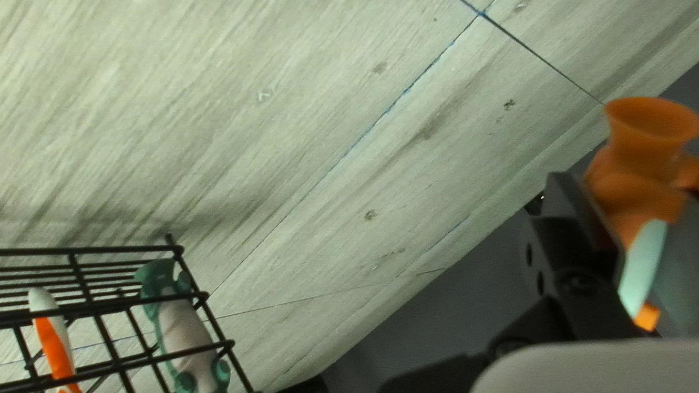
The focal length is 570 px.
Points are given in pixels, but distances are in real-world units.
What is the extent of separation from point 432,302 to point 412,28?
63.6 centimetres

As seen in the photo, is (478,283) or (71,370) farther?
(478,283)

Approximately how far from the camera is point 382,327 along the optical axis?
2.943 ft

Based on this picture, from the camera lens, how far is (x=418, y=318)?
0.868 meters

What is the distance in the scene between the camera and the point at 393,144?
37.1 cm

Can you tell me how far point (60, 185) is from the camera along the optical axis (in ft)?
0.773

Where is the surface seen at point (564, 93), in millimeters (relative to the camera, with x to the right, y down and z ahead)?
(182, -87, 470)

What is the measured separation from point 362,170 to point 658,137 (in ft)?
0.840

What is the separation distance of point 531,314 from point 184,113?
173 mm

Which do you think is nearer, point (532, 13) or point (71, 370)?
point (71, 370)

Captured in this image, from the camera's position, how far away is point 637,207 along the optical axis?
13.1cm

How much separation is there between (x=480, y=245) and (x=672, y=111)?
68.4cm

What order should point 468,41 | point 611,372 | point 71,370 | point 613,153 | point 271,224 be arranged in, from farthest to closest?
1. point 271,224
2. point 468,41
3. point 71,370
4. point 613,153
5. point 611,372

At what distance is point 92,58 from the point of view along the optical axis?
19.3 cm

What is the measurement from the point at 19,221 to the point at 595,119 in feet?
1.760

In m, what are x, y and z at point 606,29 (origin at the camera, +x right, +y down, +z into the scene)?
(0.186, -0.121, 0.402)

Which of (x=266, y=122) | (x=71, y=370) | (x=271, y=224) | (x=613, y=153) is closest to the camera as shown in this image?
(x=613, y=153)

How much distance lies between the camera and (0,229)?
23.8 cm

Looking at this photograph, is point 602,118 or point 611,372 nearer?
point 611,372

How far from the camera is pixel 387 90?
310 mm

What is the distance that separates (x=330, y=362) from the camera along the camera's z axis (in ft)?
3.046

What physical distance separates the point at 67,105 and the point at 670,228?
0.193 meters

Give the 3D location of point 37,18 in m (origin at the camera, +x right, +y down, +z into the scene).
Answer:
(-0.089, -0.051, 0.172)
